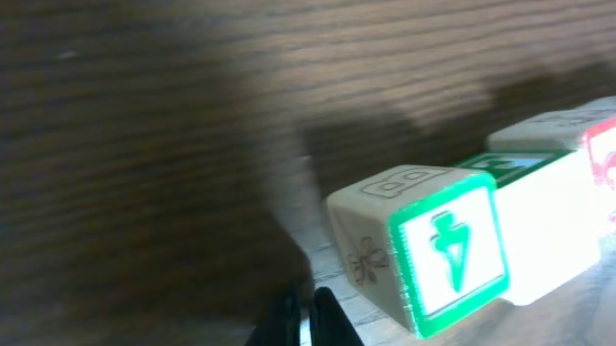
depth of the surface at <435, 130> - 4.4 in
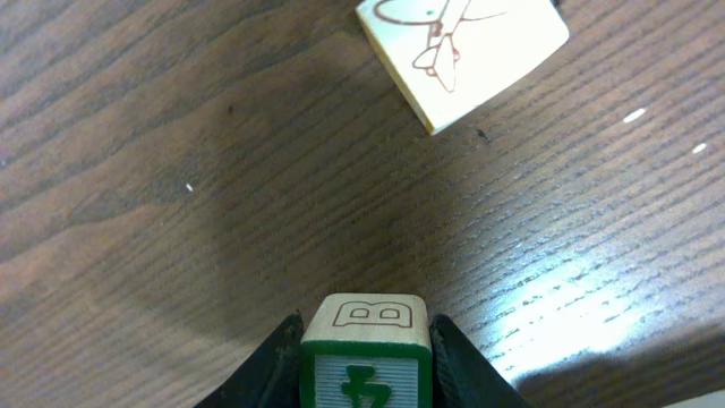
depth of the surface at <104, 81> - 4.6 in
